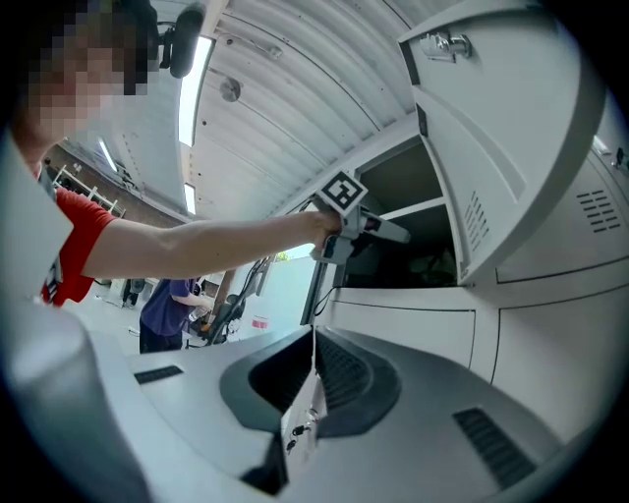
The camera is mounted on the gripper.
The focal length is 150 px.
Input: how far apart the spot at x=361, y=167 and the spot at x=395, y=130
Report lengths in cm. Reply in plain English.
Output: The real-world distance between the spot at x=361, y=167 and the spot at x=395, y=130 is approximately 102.1 cm.
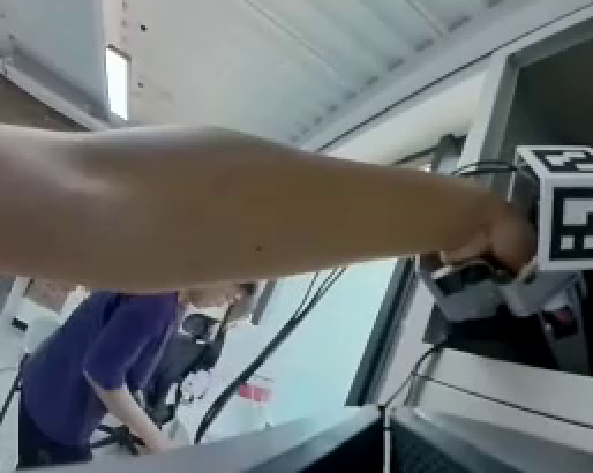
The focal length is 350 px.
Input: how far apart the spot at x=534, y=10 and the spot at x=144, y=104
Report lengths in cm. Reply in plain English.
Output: The real-world distance between the spot at x=534, y=10 and the spot at x=144, y=104 is approximately 401.2 cm.
